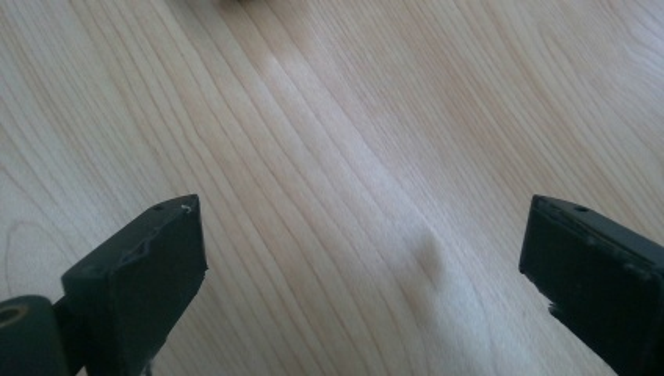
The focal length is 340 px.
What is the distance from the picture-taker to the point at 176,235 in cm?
7.6

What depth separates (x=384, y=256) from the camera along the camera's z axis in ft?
0.440

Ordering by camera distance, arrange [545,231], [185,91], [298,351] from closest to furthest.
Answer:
[545,231] < [298,351] < [185,91]

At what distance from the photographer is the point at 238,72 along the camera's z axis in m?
0.149

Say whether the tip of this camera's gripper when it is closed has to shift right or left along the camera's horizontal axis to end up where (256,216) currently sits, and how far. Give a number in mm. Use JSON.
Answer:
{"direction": "left", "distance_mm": 39}

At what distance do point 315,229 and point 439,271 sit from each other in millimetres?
51

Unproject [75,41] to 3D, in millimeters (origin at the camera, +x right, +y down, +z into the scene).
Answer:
(-113, -65, 150)

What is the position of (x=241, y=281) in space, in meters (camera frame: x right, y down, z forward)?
(-0.034, 0.036, 0.131)

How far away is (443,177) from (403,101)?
0.038 meters

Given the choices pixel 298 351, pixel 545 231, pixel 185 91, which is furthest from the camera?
pixel 185 91

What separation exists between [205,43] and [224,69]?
0.053 ft

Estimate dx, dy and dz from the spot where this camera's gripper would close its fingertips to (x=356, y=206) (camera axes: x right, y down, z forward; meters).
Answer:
(0.001, 0.001, 0.026)

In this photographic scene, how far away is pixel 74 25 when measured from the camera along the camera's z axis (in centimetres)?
15.2

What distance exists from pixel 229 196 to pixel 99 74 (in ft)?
0.264

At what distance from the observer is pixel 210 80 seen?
148mm

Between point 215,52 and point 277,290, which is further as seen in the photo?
point 215,52

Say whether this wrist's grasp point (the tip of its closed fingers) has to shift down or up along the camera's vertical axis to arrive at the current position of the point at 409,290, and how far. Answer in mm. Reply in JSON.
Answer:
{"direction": "down", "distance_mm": 33}

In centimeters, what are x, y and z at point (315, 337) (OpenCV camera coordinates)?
(-0.6, 5.6, 12.7)

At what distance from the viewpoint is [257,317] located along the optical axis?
0.128m

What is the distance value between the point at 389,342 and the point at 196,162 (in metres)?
0.104

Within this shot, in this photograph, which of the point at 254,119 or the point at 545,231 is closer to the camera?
the point at 545,231

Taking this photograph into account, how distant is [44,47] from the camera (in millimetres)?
149

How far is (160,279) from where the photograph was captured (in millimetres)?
70

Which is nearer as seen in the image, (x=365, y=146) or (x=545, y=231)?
(x=545, y=231)

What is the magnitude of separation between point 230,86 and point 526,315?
0.152 meters

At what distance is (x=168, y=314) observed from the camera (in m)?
0.072

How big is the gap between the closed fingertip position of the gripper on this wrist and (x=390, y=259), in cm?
3.4
